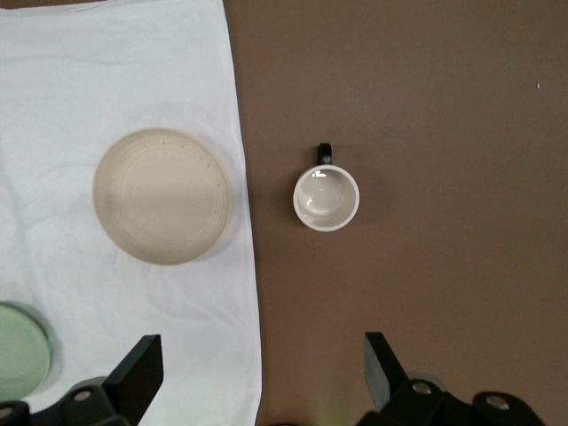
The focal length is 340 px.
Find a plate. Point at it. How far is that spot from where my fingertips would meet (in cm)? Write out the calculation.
Where the fingertips would meet: pixel (263, 339), depth ≈ 16.4 cm
Plate: pixel (162, 190), depth ≈ 57.1 cm
Ahead = object depth - fingertip depth = 57.1 - 16.4 = 40.7 cm
Right of the fingertips ≈ -19.4 cm
Down from the fingertips ≈ -10.0 cm
Distance = √(ahead² + right² + down²) = √(40.7² + (-19.4)² + (-10.0)²) = 46.2 cm
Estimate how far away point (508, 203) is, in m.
0.575
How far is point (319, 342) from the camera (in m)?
0.633
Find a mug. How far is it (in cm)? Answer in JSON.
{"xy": [326, 191], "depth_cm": 57.2}
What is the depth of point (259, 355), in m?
0.636
